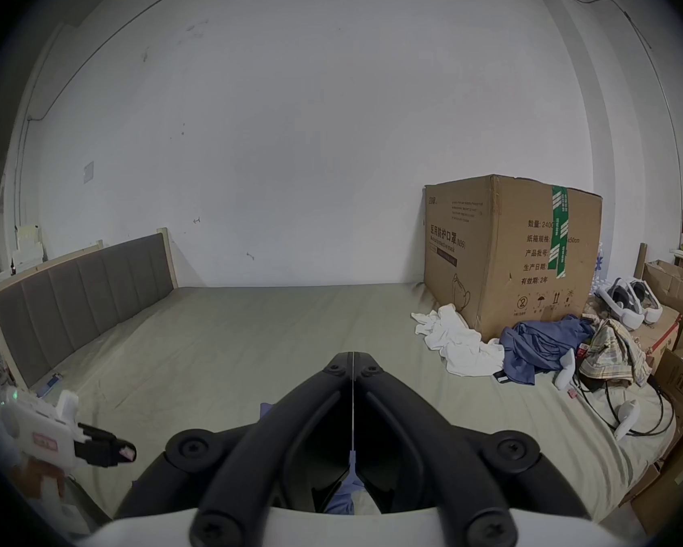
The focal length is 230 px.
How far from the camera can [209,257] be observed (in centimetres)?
121.4

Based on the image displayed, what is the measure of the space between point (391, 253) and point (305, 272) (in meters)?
0.458

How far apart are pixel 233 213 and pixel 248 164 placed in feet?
0.895

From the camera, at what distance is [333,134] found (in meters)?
0.983

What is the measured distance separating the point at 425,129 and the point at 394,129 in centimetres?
16.4

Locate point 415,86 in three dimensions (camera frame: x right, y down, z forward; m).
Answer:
(0.370, -0.951, 0.870)

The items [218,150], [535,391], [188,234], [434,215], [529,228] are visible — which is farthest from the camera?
[188,234]

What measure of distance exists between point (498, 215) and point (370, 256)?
734mm

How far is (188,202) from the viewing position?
112.1 centimetres

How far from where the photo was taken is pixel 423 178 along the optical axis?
3.369 feet

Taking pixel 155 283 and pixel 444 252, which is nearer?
pixel 444 252

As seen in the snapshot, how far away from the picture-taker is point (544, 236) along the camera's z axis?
474 millimetres

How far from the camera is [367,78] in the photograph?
876 millimetres

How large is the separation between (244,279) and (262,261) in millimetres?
159

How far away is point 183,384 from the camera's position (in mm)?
483

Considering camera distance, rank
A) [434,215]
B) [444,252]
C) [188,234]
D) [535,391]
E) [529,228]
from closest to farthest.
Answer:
1. [535,391]
2. [529,228]
3. [444,252]
4. [434,215]
5. [188,234]

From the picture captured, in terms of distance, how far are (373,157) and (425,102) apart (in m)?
0.417

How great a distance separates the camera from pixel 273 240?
1.163 meters

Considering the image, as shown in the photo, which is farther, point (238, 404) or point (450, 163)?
point (450, 163)

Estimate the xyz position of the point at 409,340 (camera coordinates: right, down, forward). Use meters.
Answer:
(0.208, 0.210, 0.675)

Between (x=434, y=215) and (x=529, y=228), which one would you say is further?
(x=434, y=215)

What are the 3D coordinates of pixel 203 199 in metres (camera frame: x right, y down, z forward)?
(-0.786, -0.404, 1.113)

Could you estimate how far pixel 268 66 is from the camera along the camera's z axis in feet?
2.834
